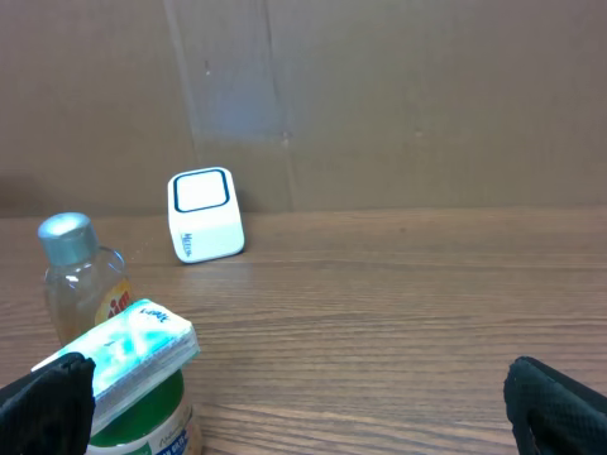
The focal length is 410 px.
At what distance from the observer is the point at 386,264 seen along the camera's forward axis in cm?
48.3

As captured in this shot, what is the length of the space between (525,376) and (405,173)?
1.758 feet

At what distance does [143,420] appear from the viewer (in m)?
0.23

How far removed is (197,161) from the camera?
0.66 metres

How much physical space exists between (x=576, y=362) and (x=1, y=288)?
25.42 inches

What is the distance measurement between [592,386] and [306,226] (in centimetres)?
38.8

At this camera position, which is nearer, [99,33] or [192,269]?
[192,269]

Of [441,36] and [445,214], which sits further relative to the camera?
[445,214]

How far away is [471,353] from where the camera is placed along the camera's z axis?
1.121 ft

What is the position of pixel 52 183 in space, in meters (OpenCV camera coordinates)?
(-0.458, -0.080, 0.750)

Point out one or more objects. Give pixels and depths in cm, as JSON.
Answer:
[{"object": "white scanner", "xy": [204, 216], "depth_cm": 52.3}, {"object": "green-topped tub", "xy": [152, 412], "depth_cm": 23.1}]

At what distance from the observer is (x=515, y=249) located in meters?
0.48

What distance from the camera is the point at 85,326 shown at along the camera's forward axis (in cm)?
27.4

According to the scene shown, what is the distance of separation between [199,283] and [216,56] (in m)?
0.32

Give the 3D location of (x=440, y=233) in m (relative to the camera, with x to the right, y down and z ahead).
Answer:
(0.181, 0.008, 0.536)

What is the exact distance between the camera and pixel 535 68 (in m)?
0.51

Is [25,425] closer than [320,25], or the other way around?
[25,425]

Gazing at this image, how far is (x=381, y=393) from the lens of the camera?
12.44 inches
